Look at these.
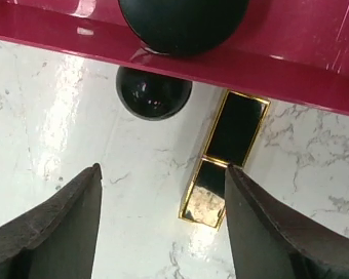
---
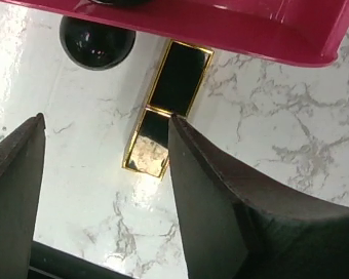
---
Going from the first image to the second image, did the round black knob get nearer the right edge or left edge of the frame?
left edge
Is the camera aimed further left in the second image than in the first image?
no
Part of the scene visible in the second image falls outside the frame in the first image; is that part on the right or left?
right
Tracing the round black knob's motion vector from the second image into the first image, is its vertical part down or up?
down
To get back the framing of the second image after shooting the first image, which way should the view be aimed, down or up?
down
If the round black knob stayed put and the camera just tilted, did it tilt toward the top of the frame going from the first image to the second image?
no
